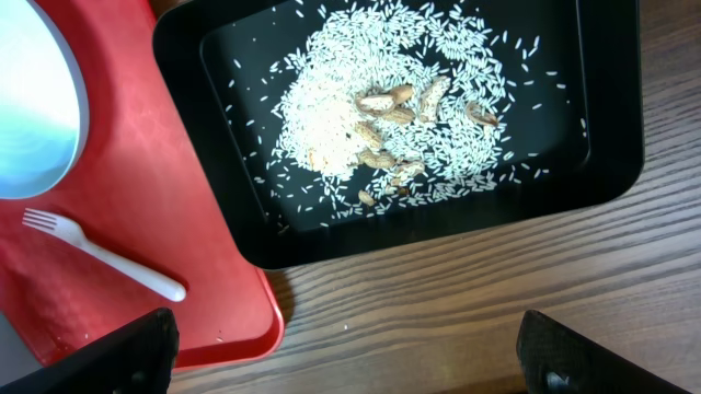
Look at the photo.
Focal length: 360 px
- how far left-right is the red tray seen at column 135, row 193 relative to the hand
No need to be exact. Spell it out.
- left by seven inches
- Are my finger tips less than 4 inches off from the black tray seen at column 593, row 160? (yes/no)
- no
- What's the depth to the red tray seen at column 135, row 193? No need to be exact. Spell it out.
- twelve inches
